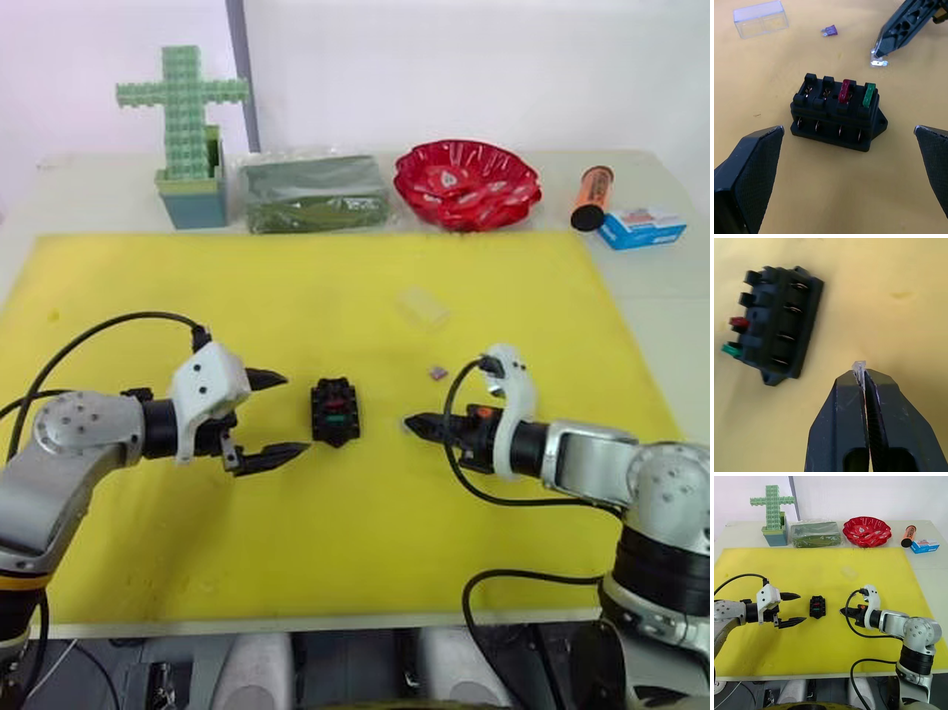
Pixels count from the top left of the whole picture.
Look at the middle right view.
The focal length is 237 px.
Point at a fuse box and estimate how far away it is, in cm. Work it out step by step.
Position in the image: (779, 323)
Edge pixels: (759, 369), (786, 269)
Size in pixels = √((786 − 759)² + (369 − 269)²) = 104 px
Actual size ≈ 6.3 cm
Depth = focal length × actual size / size in pixels = 237 × 6.3 / 104 = 14.4 cm
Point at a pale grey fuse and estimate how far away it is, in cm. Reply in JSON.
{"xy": [859, 367], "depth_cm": 10.6}
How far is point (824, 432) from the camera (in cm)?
6.3
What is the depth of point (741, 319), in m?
0.145
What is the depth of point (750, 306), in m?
0.155
